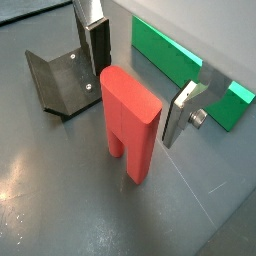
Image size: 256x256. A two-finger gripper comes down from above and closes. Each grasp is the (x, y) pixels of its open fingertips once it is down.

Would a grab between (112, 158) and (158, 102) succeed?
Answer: Yes

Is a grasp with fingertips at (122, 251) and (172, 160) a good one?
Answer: No

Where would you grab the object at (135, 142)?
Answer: [[90, 119], [169, 123]]

